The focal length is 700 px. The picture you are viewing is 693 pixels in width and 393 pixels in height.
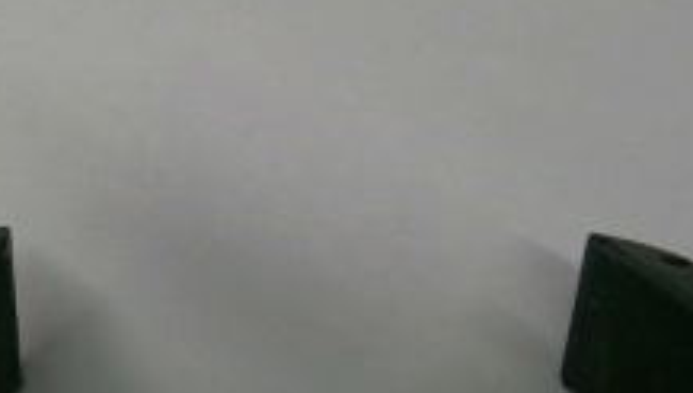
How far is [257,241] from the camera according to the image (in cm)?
11.0

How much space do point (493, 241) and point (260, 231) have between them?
1.47 inches

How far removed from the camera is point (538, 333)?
0.107 m

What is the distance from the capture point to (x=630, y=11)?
0.148 metres

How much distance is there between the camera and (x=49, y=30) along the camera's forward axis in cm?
12.6

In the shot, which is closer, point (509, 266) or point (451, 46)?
point (509, 266)

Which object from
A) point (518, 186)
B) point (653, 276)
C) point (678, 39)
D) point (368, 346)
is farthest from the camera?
point (678, 39)

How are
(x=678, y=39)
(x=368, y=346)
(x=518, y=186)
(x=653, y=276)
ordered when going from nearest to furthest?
(x=653, y=276) → (x=368, y=346) → (x=518, y=186) → (x=678, y=39)

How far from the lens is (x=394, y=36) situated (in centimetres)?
13.6

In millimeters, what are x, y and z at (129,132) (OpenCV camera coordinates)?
(-38, -11, 117)

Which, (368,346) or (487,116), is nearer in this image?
(368,346)

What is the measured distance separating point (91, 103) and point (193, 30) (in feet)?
0.083

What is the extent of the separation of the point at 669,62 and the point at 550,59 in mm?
22

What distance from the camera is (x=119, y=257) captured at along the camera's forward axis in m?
0.104

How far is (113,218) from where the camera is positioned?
0.353 feet

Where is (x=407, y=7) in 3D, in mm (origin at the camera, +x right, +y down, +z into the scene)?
(11, -37, 140)

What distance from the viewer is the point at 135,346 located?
0.099m

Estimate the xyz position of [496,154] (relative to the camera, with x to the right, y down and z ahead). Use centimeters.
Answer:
(2.5, -0.7, 12.6)

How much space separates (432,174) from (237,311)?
41 millimetres

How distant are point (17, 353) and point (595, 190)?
9.5 cm

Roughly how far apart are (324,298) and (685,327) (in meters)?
0.049

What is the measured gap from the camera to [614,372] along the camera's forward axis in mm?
85

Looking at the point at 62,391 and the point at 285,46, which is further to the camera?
the point at 285,46
